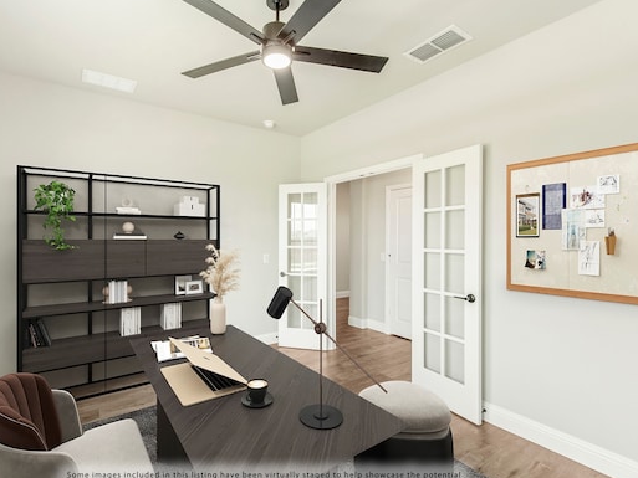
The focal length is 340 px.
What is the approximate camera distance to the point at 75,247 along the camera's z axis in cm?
280

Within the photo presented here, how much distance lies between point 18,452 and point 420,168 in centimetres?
315

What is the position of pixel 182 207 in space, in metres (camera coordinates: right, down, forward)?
(-1.47, -0.33, 3.54)

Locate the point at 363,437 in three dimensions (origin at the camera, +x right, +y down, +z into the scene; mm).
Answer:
(144, 663, 1153)

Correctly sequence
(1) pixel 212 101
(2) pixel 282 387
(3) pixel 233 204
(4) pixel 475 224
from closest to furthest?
(2) pixel 282 387, (4) pixel 475 224, (1) pixel 212 101, (3) pixel 233 204

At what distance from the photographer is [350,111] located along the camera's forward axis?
3.94m

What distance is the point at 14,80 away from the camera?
2817 millimetres

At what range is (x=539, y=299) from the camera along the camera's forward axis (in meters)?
2.52

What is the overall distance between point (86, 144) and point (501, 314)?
13.1 feet

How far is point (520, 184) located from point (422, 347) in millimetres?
1575

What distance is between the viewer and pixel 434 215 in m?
3.15

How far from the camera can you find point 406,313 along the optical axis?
16.4ft

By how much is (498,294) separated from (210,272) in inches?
84.4

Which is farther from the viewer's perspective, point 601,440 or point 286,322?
point 286,322

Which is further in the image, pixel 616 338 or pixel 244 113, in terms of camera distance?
pixel 244 113

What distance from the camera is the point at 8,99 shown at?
2.80 meters

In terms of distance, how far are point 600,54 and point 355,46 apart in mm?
1514

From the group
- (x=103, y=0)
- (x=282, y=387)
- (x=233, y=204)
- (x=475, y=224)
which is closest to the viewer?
(x=282, y=387)

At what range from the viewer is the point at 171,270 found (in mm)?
3347

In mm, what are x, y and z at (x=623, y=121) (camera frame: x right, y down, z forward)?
(1764, -690, 2165)

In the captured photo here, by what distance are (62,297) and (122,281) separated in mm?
533

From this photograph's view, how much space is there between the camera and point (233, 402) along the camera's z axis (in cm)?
135

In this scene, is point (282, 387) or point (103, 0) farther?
point (103, 0)
